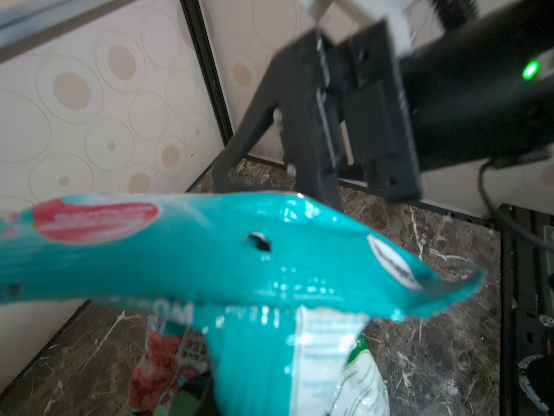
[request] How far off is pixel <444, 381> from whoever took this picture? Tell me briefly.
[reply] 0.354 m, roughly.
[request] What depth would a depth sensor at the camera report for pixel <83, 96>? Tell me briefly.
[reply] About 0.408 m.
[request] pixel <123, 19> further from lens than pixel <241, 81>
[reply] No
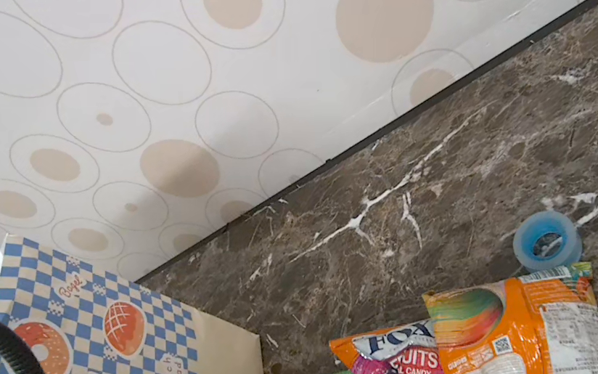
[request] How far off is pixel <387, 149> from whoever took this picture? Tell me briefly.
[reply] 0.572 m, roughly.
[request] What depth would a depth sensor at the camera report for pixel <556, 338>? Tell me briefly.
[reply] About 0.307 m.
[request] pixel <509, 226> further from lens than pixel <106, 100>
[reply] No
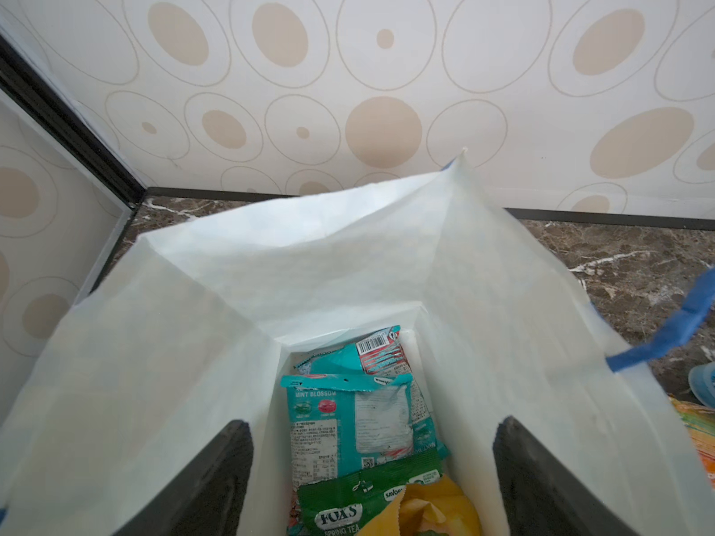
[request] How far off is pixel <93, 282> from whoever took this picture? Tell me briefly.
[reply] 0.497 m, roughly.
[request] What depth would a depth sensor at the camera report for pixel <309, 92>? Tell me briefly.
[reply] About 0.373 m.
[request] pixel <221, 435> further from lens than pixel <509, 278>
[reply] No
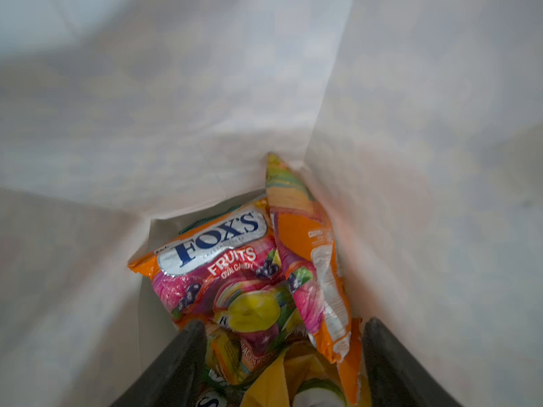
[request] How far off is pixel <283, 184> from whoever took this picture? Tell me briefly.
[reply] 0.174 m, roughly.
[request] What depth would a depth sensor at the camera report for pixel <224, 138>? Tell me briefly.
[reply] About 0.134 m.
[request] pixel <250, 291> further from lens than pixel <187, 373>
[reply] Yes
